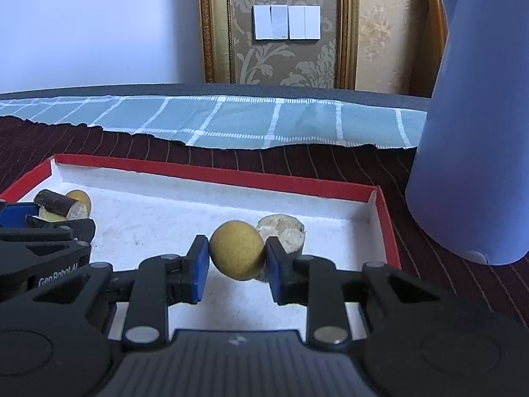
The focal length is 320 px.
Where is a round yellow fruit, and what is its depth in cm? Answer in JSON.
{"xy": [236, 244], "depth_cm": 13.5}
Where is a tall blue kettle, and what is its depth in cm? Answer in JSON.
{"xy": [494, 160], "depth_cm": 17.2}
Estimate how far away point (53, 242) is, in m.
0.133
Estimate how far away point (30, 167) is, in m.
0.348
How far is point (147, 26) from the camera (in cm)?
81.7
